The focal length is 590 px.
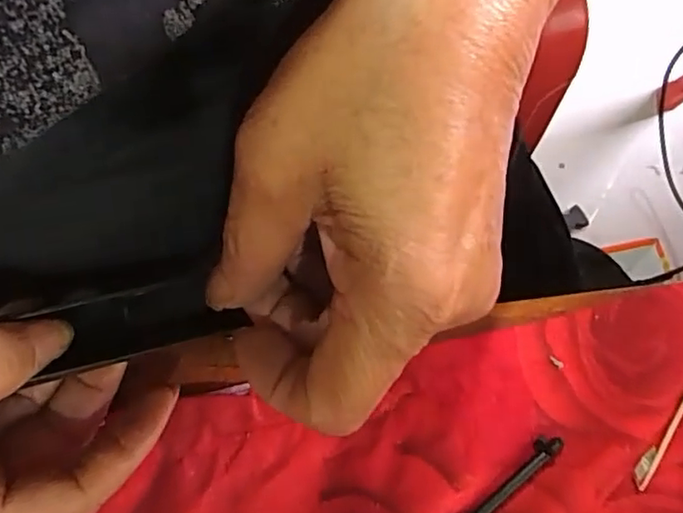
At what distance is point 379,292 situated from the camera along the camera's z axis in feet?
0.442

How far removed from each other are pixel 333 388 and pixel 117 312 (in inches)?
4.13

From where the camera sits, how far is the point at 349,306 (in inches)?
5.56

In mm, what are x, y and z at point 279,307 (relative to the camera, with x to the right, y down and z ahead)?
(-20, 16, 189)

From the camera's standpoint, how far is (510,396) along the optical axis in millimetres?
229

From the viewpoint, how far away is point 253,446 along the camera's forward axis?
22.4cm

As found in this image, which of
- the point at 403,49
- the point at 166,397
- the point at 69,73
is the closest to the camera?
the point at 403,49

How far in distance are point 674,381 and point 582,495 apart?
0.060 meters

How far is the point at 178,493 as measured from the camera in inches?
8.53

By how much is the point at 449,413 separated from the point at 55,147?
165mm

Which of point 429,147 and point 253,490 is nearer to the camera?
point 429,147

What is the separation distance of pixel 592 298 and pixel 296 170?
6.20 inches

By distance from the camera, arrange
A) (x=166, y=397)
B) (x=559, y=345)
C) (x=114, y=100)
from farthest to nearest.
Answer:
1. (x=559, y=345)
2. (x=166, y=397)
3. (x=114, y=100)

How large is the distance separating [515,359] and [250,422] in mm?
107

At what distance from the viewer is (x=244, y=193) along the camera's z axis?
15.7cm

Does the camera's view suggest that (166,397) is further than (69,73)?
Yes

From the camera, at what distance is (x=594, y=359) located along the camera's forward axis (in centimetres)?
23.5

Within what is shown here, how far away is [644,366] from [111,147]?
0.695ft

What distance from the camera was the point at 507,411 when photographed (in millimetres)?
227

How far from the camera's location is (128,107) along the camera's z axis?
0.599 feet

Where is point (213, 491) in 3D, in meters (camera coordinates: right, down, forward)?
(-0.048, 0.089, 0.219)

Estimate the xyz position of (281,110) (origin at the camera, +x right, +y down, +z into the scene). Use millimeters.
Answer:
(-15, -35, 143)

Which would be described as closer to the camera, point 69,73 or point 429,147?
point 429,147
